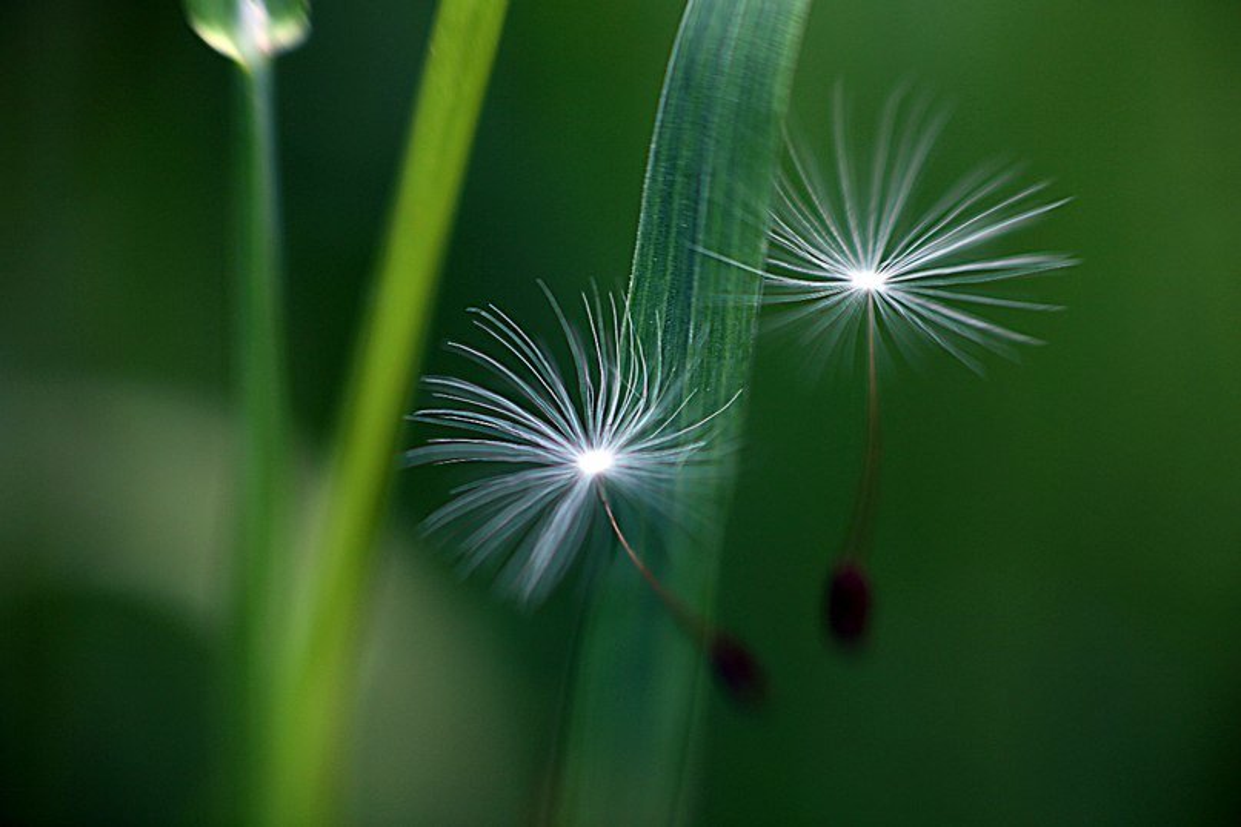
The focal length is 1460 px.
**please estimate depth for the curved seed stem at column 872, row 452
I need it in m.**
approx. 0.046 metres

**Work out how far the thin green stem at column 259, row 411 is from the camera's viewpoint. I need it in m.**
approx. 0.037 metres

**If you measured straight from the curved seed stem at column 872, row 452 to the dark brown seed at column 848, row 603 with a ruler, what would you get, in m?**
approx. 0.011 metres

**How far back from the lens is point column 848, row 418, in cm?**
approx. 4.6 centimetres

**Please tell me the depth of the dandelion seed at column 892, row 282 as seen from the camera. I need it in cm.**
approx. 3.8 centimetres

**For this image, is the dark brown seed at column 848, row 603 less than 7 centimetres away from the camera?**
yep

